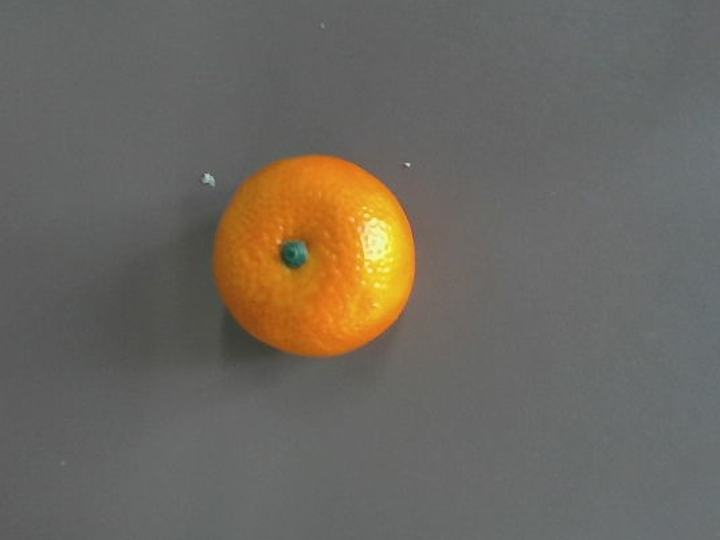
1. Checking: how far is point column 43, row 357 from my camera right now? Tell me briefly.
The depth is 27.6 cm.
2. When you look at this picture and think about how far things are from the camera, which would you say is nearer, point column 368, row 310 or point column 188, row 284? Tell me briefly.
Point column 368, row 310 is nearer the lens.
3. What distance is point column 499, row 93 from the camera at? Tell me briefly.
Approximately 24.8 cm.
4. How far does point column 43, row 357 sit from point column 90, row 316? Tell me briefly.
Somewhere around 2.9 cm.
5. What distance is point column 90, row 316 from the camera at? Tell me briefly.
The depth is 27.3 cm.
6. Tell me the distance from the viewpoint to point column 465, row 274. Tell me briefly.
Roughly 24.7 cm from the viewpoint.
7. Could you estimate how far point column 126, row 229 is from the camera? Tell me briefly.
I'd say 27.3 cm.
